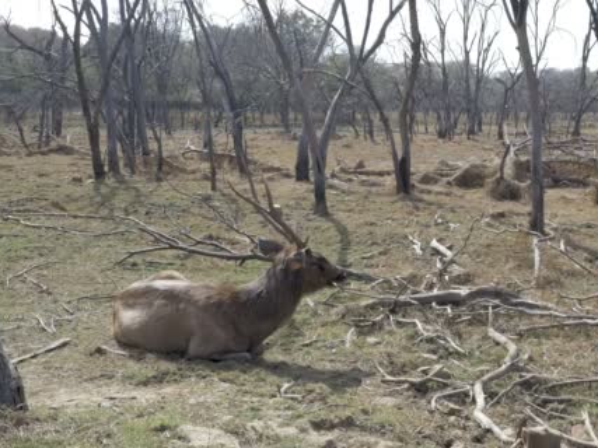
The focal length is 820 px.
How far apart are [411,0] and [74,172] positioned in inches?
379

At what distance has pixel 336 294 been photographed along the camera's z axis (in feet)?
25.8

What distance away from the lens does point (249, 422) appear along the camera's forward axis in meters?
4.70

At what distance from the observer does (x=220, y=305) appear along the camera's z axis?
20.9 ft

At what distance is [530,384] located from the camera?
530 centimetres

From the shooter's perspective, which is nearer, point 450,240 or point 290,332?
point 290,332

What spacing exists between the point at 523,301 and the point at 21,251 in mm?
6188

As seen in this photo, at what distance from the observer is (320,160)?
12.8 meters

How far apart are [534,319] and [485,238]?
3639 mm

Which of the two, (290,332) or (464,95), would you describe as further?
(464,95)

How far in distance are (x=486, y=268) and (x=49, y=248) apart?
5374 mm

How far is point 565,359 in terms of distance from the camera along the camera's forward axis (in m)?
5.78

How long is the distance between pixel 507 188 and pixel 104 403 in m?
11.0

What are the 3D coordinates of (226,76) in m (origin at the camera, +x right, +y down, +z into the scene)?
(-1.45, -2.95, 16.44)

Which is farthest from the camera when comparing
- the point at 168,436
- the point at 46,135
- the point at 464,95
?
the point at 464,95

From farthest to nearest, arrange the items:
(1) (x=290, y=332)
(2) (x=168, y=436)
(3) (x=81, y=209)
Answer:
(3) (x=81, y=209) > (1) (x=290, y=332) > (2) (x=168, y=436)

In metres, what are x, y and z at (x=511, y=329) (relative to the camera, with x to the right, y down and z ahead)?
(1.71, 0.85, 6.50)

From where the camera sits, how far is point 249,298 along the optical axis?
6.36 metres

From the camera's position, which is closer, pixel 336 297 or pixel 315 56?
pixel 336 297

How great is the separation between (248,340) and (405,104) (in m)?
7.93

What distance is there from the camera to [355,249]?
1032 centimetres

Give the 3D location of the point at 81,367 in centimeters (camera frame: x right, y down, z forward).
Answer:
(-155, 103, 595)

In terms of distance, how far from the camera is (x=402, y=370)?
5.74m
